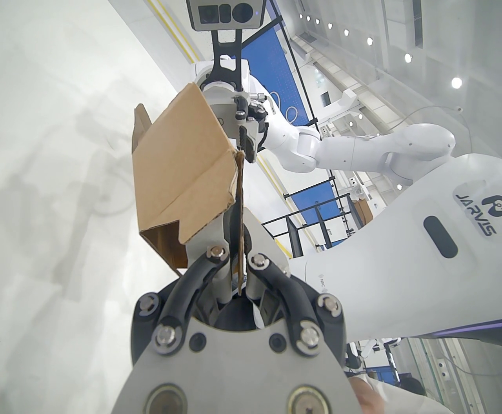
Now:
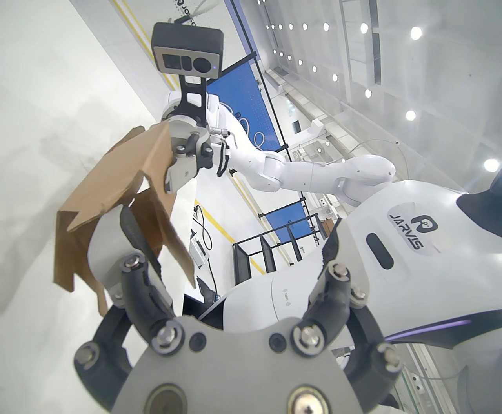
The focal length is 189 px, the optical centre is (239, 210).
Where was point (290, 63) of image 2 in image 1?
[318, 28]
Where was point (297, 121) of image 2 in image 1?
[326, 93]
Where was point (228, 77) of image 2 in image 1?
[252, 46]
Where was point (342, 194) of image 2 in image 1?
[390, 171]
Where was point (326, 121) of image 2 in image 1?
[360, 91]
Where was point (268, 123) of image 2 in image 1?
[296, 95]
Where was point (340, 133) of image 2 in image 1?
[375, 104]
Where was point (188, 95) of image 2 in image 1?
[221, 57]
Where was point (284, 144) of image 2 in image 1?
[312, 118]
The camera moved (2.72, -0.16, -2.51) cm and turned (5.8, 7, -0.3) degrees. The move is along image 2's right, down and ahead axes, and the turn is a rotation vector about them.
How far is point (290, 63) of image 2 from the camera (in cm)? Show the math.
Match in image 1: (318, 28)
Lens distortion: too large to triangulate
Estimated depth ≈ 565.0 cm
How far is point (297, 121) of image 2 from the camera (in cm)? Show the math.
Match in image 1: (326, 93)
Lens distortion: small
With the camera's turn undone = (326, 93) rotated by (-5.8, -7, 0.3) degrees = (296, 123)
Disparity in y = 123 - 121 = 2 px, too small to triangulate
Estimated depth ≈ 571.6 cm
